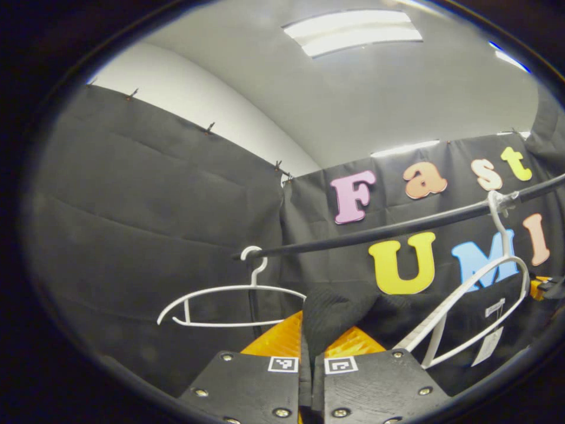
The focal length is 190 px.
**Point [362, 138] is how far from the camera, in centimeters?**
238.8 centimeters

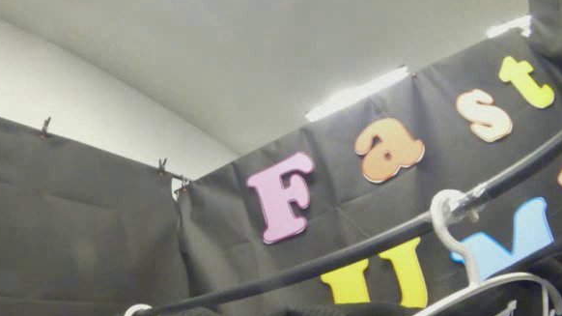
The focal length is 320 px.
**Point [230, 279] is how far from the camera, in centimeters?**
103.9 centimeters

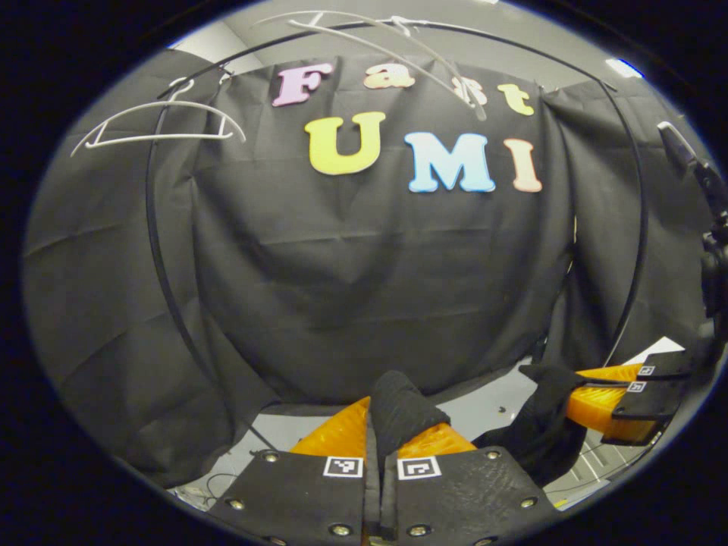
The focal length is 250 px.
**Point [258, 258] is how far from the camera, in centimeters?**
79.1 centimeters

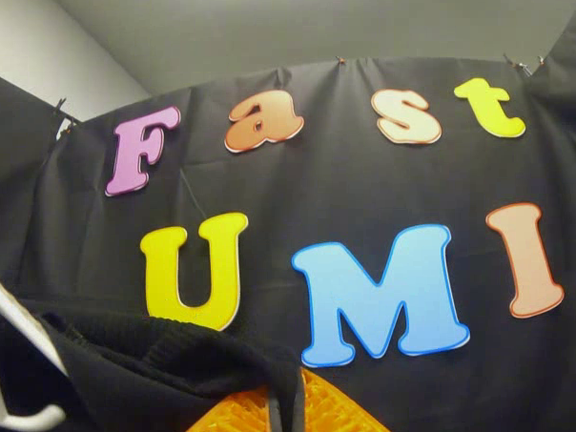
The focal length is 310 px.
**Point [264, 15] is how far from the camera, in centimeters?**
178.1 centimeters

